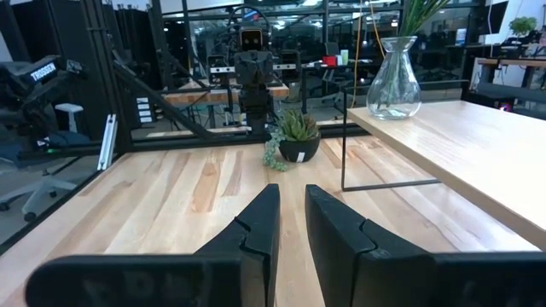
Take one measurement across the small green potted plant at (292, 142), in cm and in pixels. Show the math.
True size ≈ 12.7 cm
Endpoints: (280, 170), (305, 114)
Apparent size = sqrt((305 - 280)^2 + (170 - 114)^2) = 61 px
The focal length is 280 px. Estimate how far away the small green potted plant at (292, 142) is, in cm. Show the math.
Distance = focal length * true size / apparent size = 280 * 12.7 / 61 = 58.3 cm
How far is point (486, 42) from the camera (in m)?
3.203
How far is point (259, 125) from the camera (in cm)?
74.6
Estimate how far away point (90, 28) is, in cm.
63.6
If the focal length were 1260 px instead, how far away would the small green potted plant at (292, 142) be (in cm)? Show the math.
Distance = focal length * true size / apparent size = 1260 * 12.7 / 61 = 262.3 cm
